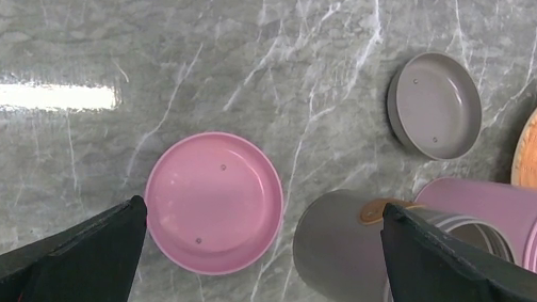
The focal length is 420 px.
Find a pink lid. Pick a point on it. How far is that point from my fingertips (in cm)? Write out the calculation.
Where the fingertips would meet: at (262, 211), depth ≈ 14.9 cm
Pink lid: at (214, 188), depth ≈ 34.9 cm
Ahead = object depth - fingertip depth = 34.9 - 14.9 = 20.0 cm
Right of the fingertips ≈ -4.8 cm
Down from the fingertips ≈ 0.5 cm
Straight-line distance = √(ahead² + right² + down²) = √(20.0² + (-4.8)² + 0.5²) = 20.6 cm
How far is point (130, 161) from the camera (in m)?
0.329
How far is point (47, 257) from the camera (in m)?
0.091
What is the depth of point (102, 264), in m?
0.115
